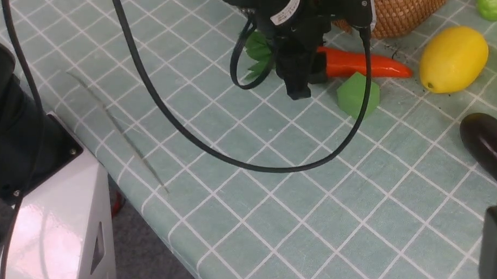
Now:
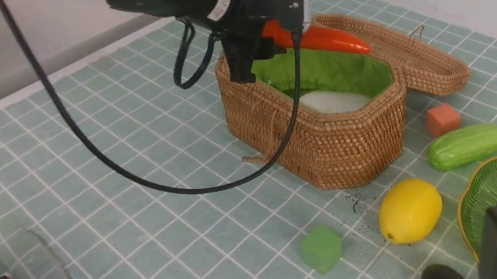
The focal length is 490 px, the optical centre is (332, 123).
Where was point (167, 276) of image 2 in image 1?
[206, 117]
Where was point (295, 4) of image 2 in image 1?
moved
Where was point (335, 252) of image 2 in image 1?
[373, 99]
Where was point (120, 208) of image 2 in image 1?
[155, 52]
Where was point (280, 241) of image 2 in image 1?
[316, 89]
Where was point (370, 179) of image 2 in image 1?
[411, 28]
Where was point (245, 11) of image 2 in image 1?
moved
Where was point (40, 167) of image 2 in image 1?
[72, 11]
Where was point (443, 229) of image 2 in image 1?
[486, 80]
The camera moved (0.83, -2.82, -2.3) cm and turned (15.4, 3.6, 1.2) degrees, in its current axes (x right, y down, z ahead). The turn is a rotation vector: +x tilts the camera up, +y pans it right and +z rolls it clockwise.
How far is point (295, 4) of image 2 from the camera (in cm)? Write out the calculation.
Same point in image 1: it moved, so can't triangulate
Depth ≈ 45.2 cm
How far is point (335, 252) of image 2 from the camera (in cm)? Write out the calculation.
Same point in image 1: (373, 99)
Lens distortion: small
Without the rotation = (373, 99) rotated by (-15.4, -3.6, -1.2) degrees = (343, 232)
Shift in y = 232 - 252 = -20 px
Pixels from centre = 232 - 123 = 109 px
Depth = (focal length × move down - pixels from centre × move ahead) / shift = (490 × (-2.82) - 109 × (-2.3)) / (-20) = (-1381.8 - (-250.7)) / (-20) = -1131.1 / (-20) = 56.6 cm
